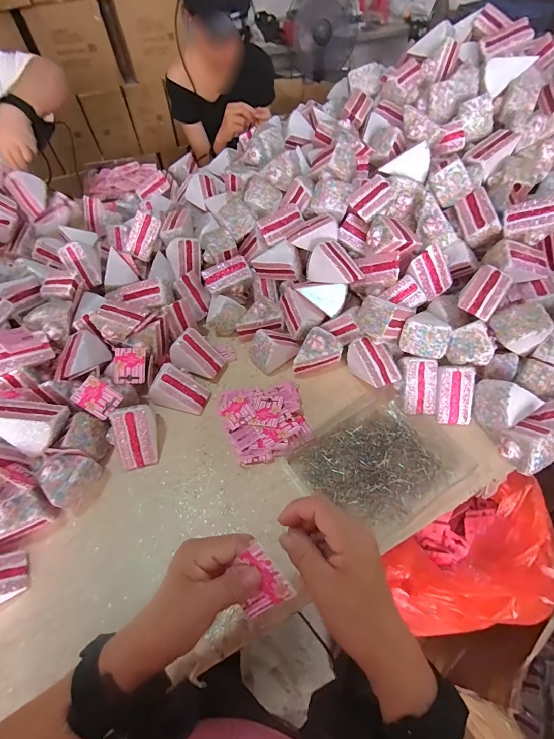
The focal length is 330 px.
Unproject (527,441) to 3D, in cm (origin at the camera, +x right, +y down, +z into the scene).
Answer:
(34.8, 10.1, 46.0)

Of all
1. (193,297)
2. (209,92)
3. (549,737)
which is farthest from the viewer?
(209,92)

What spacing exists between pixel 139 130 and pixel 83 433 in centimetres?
230.1

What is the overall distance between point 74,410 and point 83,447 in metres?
0.062

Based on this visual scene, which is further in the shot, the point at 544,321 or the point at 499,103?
the point at 499,103

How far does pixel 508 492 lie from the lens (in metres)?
0.558

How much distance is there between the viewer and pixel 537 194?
669mm

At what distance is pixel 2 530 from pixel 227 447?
30.3 cm

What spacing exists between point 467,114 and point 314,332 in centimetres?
56.3

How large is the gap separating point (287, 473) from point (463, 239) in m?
0.522

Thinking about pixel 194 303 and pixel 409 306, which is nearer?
pixel 409 306

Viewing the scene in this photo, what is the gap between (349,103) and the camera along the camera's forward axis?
73.2cm

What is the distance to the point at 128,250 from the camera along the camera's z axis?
0.706 meters

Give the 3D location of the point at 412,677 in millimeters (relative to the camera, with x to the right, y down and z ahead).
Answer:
(90, 205, 220)

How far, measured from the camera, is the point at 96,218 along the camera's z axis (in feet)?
2.921

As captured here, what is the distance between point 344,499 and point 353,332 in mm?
273

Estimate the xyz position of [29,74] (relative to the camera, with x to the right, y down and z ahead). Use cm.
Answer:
(-61.1, -72.9, 81.8)

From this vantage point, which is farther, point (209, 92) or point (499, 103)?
point (209, 92)

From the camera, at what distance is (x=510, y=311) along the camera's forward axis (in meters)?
0.516

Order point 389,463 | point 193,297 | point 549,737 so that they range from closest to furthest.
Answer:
point 389,463
point 193,297
point 549,737

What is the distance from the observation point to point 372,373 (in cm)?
53.7

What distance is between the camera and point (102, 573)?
1.443ft

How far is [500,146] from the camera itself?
636 millimetres
